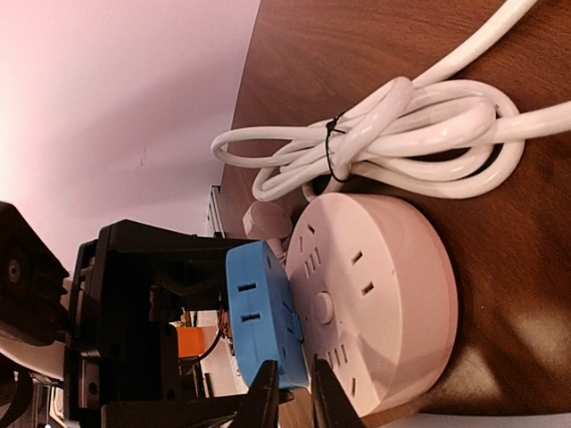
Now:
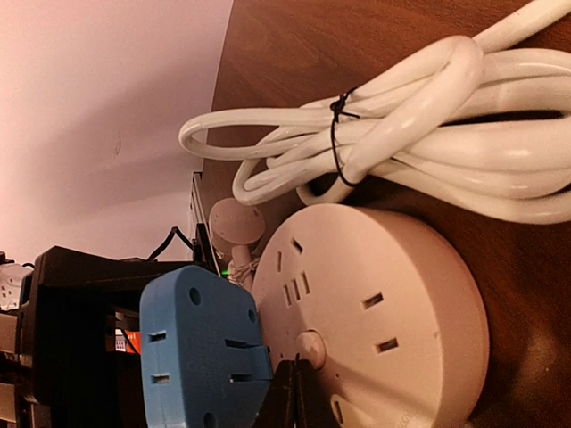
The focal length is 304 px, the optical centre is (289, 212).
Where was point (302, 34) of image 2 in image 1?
[310, 67]
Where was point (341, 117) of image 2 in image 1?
[333, 133]
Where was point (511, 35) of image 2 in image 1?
[446, 71]
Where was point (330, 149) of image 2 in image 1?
[325, 156]
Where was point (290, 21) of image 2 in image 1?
[301, 55]
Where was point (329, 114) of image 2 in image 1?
[324, 130]
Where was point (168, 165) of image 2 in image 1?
[189, 177]
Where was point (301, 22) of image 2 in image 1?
[309, 57]
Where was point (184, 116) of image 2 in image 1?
[206, 133]
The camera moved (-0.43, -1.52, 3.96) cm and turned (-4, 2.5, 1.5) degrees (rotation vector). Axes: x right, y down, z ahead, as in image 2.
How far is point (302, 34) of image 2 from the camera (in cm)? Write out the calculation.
Match in image 1: (310, 67)
Lens distortion: too large to triangulate
Depth by eye: about 16.3 cm
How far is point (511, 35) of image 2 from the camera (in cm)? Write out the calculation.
Match in image 1: (446, 71)
Lens distortion: too large to triangulate
Depth by eye: about 5.4 cm
